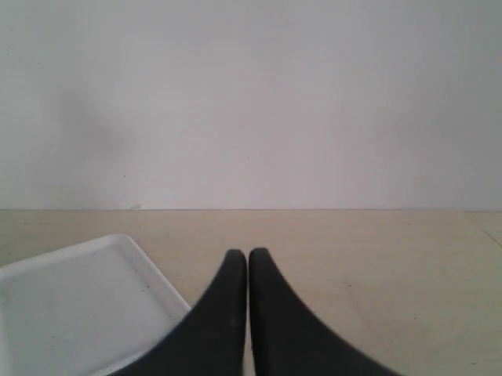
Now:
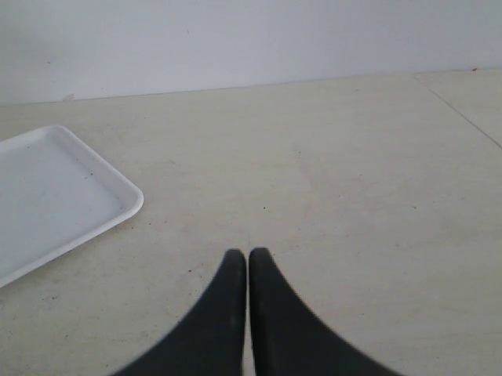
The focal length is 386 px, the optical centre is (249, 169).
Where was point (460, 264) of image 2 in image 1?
out of view
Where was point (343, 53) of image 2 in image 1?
[393, 187]
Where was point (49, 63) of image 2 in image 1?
[125, 177]
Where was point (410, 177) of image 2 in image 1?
[468, 327]
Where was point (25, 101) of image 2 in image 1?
[97, 207]
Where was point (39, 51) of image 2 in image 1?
[119, 166]
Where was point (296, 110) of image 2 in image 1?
[346, 238]
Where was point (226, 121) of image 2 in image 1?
[277, 244]
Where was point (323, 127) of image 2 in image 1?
[374, 259]
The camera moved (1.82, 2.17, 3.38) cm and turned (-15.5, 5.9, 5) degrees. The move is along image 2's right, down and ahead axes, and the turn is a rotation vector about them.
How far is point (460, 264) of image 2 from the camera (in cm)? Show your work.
In image 1: out of view, so can't triangulate
Estimated depth ≈ 34.7 cm
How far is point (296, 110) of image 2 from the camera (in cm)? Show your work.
In image 1: (346, 238)
Lens distortion: small
With the camera's turn undone = (346, 238) rotated by (15.5, -5.9, -5) degrees = (305, 126)
Shift in y = 126 − 110 = 16 px
Pixels from centre = 126 − 169 = -43 px
Depth = (focal length × move down − pixels from centre × move ahead) ÷ shift = (386 × 2.17 − (-43) × 3.38) ÷ 16 = (837.62 − (-145.34)) ÷ 16 = 982.96 ÷ 16 = 61.4 cm
